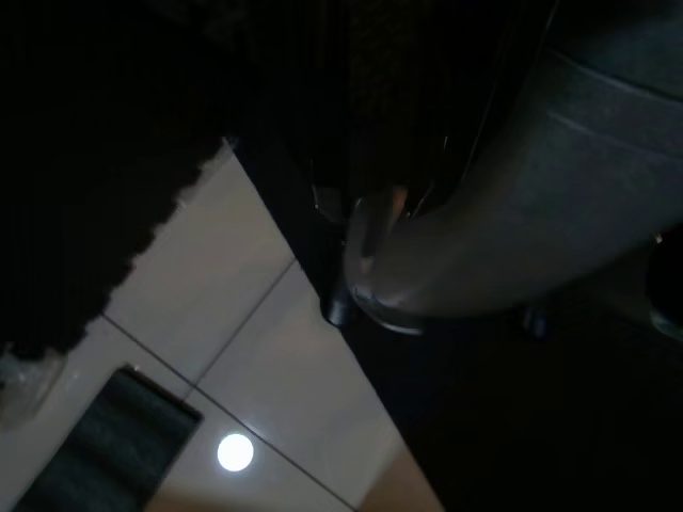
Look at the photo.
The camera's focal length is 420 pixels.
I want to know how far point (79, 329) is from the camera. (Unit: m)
0.543 metres
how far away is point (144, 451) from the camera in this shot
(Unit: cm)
54.7 centimetres
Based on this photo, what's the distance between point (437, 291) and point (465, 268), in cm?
3.9 centimetres
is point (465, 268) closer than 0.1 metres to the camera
no
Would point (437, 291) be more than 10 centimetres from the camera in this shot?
yes
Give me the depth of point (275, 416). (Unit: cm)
59.1 centimetres
